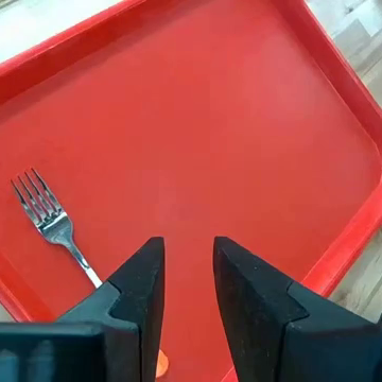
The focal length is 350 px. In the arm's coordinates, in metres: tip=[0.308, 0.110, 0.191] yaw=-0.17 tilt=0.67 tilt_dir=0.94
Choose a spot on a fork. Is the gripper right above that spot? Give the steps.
Fork: pixel (55, 221)
Going straight down, the gripper lands at: (97, 269)
Error right in the image ≈ -0.036 m
Error up in the image ≈ 0.039 m
Image right, in the arm's axes = (cos(yaw), sin(yaw)) = (cos(-0.17), sin(-0.17)) = (0.986, -0.169)
Image up, in the arm's axes = (-sin(yaw), cos(yaw)) = (0.169, 0.986)
Move = error right · image right + error up · image up = -0.036 · (0.986, -0.169) + 0.039 · (0.169, 0.986) = (-0.029, 0.045) m
New position = tip + move = (0.308, 0.110) + (-0.029, 0.045) = (0.279, 0.155) m
Length of the move = √((-0.029)² + 0.045²) = 0.054 m
Lined up (within 0.02 m)? 0.054 ≥ 0.02, so no
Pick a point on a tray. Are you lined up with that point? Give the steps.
Tray: pixel (265, 127)
Going straight down, the gripper lands at: (97, 269)
Error right in the image ≈ 0.180 m
Error up in the image ≈ 0.156 m
Image right, in the arm's axes = (cos(yaw), sin(yaw)) = (cos(-0.17), sin(-0.17)) = (0.986, -0.169)
Image up, in the arm's axes = (-sin(yaw), cos(yaw)) = (0.169, 0.986)
Move = error right · image right + error up · image up = 0.180 · (0.986, -0.169) + 0.156 · (0.169, 0.986) = (0.204, 0.123) m
New position = tip + move = (0.308, 0.110) + (0.204, 0.123) = (0.512, 0.233) m
Length of the move = √(0.204² + 0.123²) = 0.238 m
Lined up (within 0.02 m)? 0.238 ≥ 0.02, so no
